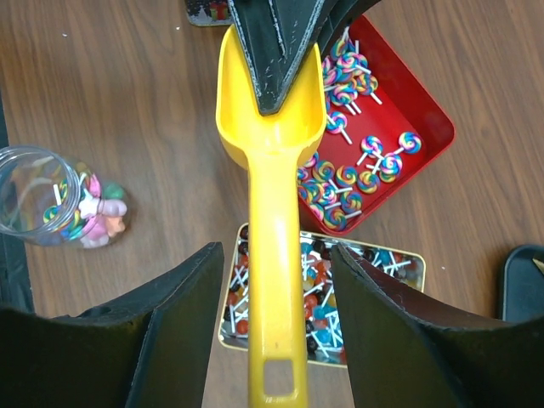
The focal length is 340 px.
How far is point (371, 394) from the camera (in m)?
0.085
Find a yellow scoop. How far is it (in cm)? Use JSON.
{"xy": [257, 136], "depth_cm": 20.2}
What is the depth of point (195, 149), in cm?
36.9
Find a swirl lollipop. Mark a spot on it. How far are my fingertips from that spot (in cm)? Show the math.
Where the fingertips would meet: at (275, 249), depth ≈ 14.9 cm
Swirl lollipop: at (369, 182), depth ≈ 38.0 cm
Forward = object depth - fingertip depth = 38.0 - 14.9 = 23.1 cm
Right of the fingertips ≈ 10.4 cm
Down from the fingertips ≈ -4.9 cm
Straight-line distance = sqrt(forward^2 + right^2 + down^2) = sqrt(23.1^2 + 10.4^2 + (-4.9)^2) = 25.8 cm
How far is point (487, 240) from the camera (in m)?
0.399
